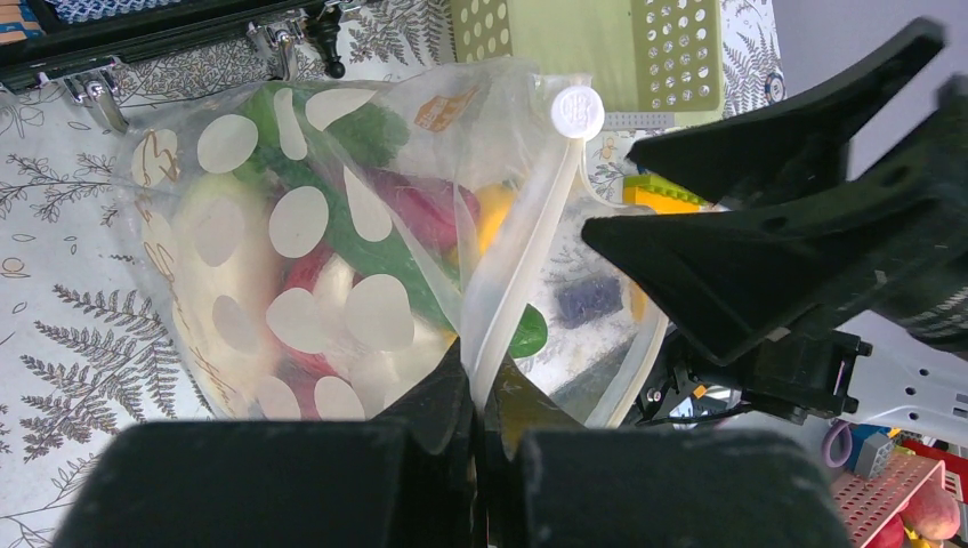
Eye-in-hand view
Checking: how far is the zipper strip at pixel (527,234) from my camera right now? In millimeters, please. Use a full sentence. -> From where the picture was taken, the zipper strip at pixel (527,234) is about 122 mm away.
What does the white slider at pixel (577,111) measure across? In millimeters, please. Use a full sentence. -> In reality, the white slider at pixel (577,111) is 15 mm wide.
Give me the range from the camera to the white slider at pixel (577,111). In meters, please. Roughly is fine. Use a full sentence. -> The distance from the camera to the white slider at pixel (577,111) is 0.14 m.
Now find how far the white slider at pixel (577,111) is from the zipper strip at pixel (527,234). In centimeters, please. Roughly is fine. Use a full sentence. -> As the crow flies, the zipper strip at pixel (527,234) to the white slider at pixel (577,111) is 4 cm.
